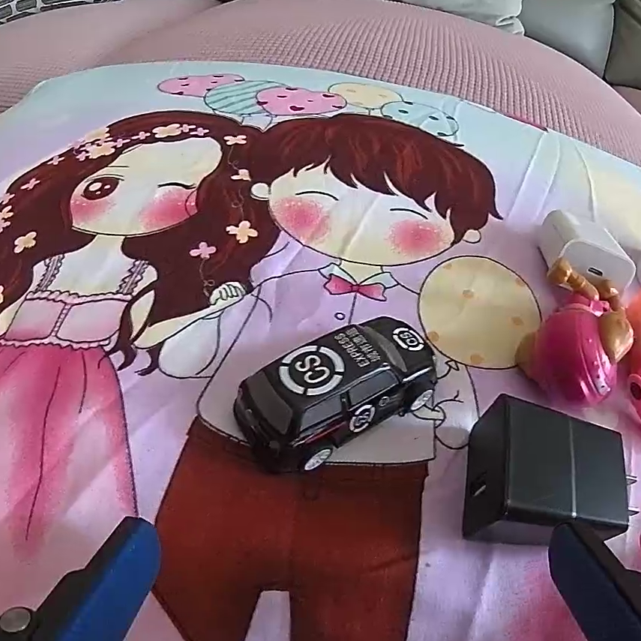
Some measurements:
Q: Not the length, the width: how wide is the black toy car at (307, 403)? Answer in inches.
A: 1.3 inches
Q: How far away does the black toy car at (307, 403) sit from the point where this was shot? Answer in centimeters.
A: 13.1 centimeters
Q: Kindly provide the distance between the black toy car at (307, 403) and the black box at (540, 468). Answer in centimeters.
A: 7.2 centimeters
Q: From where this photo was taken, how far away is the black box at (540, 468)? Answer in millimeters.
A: 129 millimeters
